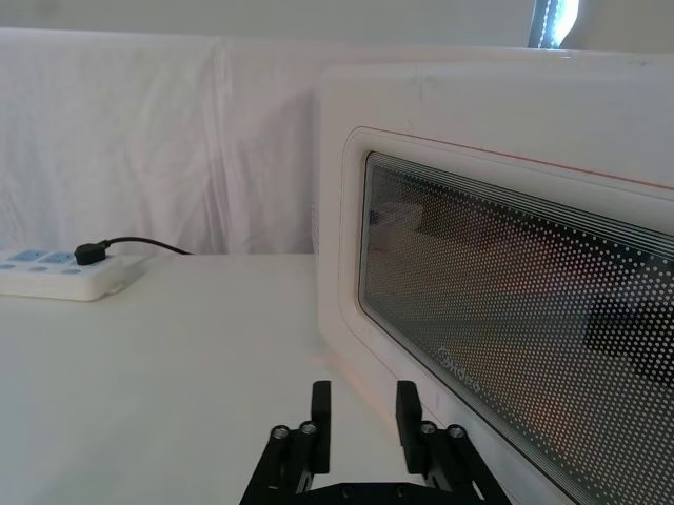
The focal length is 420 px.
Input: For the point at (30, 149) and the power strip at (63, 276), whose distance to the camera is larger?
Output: The point at (30, 149) sits farther back.
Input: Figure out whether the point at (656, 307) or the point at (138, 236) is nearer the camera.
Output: The closer one is the point at (656, 307).
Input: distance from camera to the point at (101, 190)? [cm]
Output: Around 62.3 cm.
